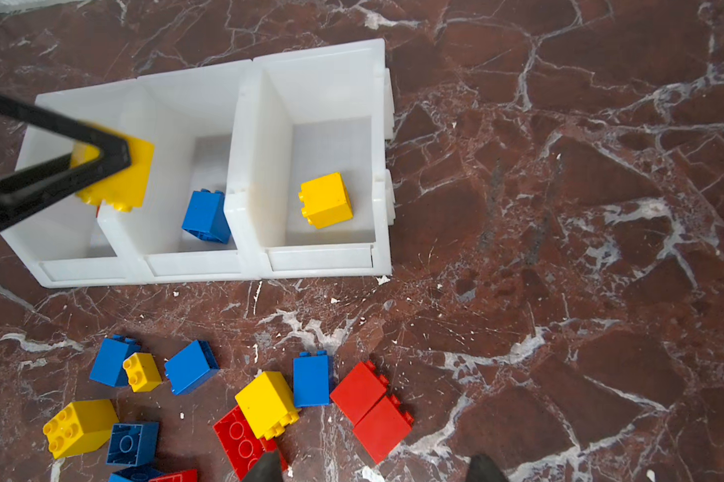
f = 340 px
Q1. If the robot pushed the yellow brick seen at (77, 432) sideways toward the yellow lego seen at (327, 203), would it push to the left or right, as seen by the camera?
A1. Right.

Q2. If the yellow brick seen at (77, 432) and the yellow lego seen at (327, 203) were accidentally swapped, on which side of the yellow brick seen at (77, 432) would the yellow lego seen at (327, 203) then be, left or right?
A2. Left.

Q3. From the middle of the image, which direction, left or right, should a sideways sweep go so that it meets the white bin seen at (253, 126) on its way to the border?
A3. Left.

